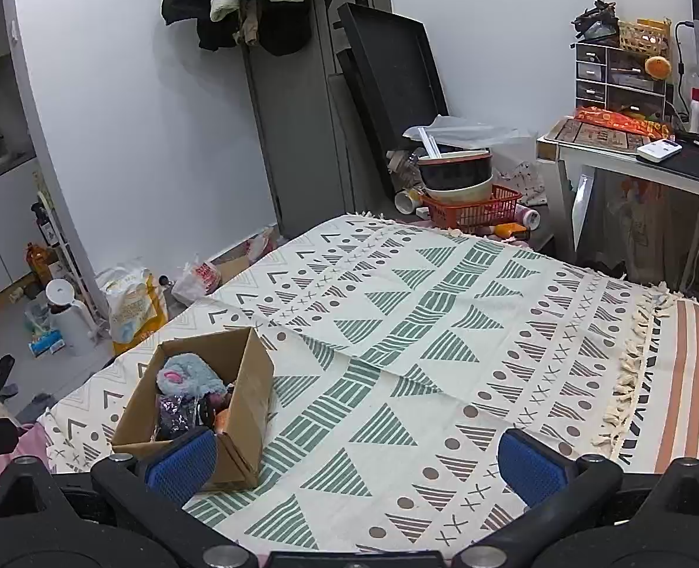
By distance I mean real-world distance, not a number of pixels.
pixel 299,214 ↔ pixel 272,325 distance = 52.8 in
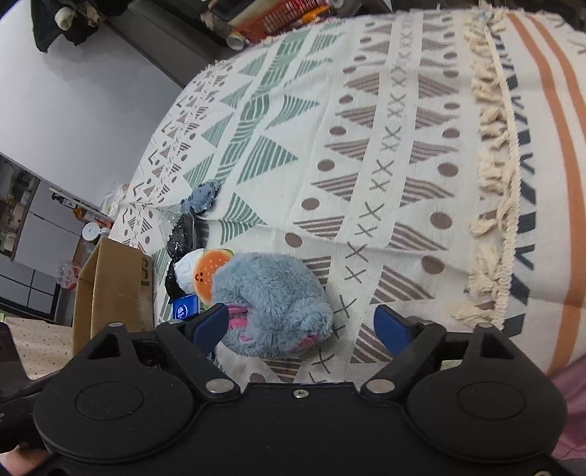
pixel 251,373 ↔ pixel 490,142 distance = 11.8 in
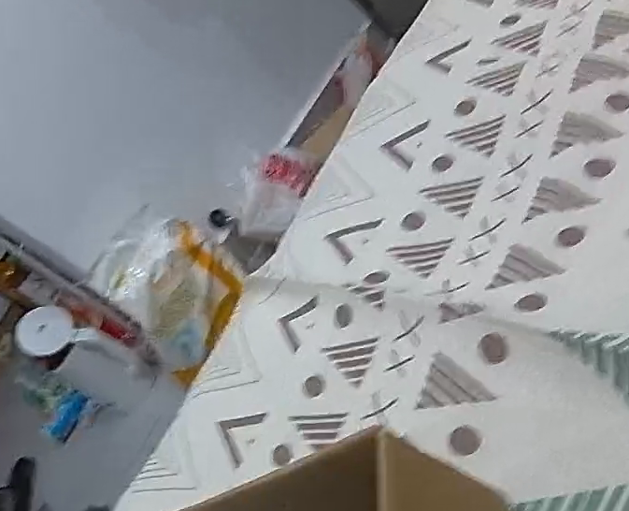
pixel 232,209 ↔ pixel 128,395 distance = 18.2 in
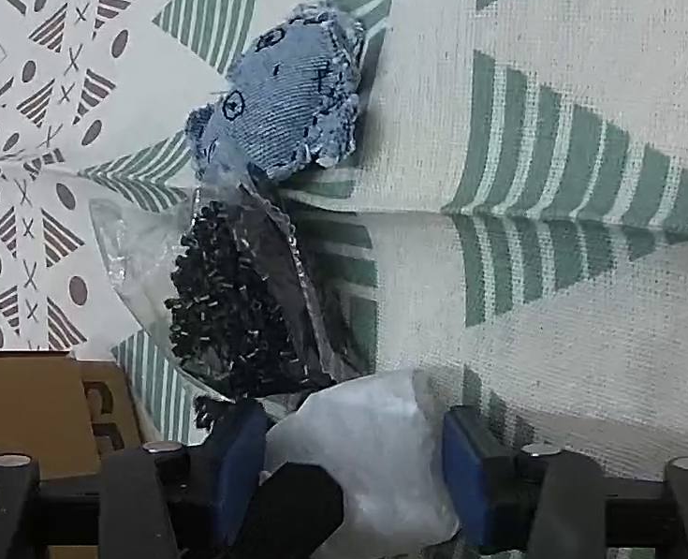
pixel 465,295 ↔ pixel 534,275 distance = 0.8 in
